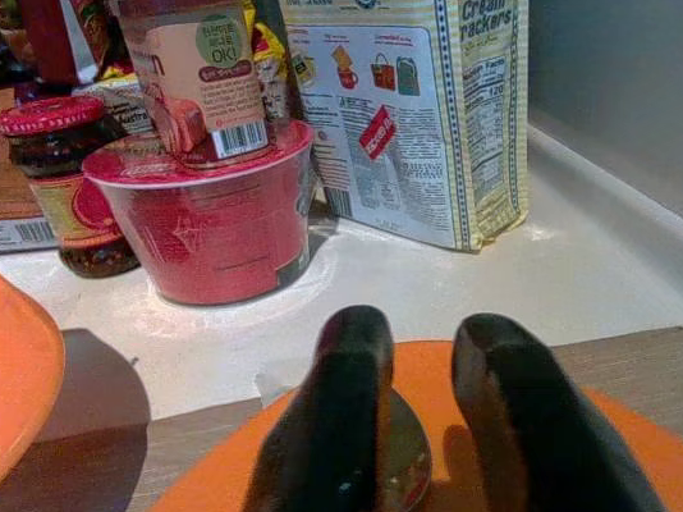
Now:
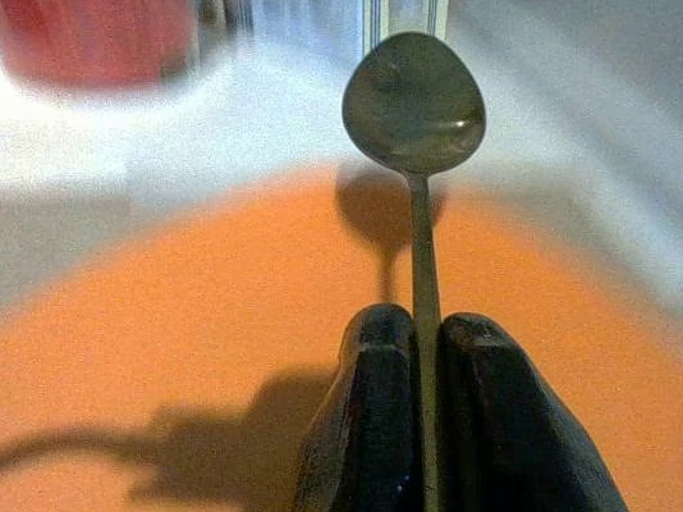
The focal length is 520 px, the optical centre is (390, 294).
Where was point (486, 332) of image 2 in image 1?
on the gripper
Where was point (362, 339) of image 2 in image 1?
on the gripper
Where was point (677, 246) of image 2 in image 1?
out of view
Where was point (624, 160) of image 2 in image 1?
out of view
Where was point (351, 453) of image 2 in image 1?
on the gripper
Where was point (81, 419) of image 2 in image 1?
out of view
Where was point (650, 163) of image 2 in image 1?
out of view
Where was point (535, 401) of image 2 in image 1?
on the gripper
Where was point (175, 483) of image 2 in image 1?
out of view
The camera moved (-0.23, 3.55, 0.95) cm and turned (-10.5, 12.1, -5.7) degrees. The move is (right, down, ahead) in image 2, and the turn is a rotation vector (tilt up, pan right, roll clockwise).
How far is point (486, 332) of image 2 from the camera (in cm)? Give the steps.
Match in image 1: it moves with the camera, so can't triangulate
Estimated depth ≈ 8.8 cm
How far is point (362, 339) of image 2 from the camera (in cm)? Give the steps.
Match in image 1: it moves with the camera, so can't triangulate
Estimated depth ≈ 8.5 cm
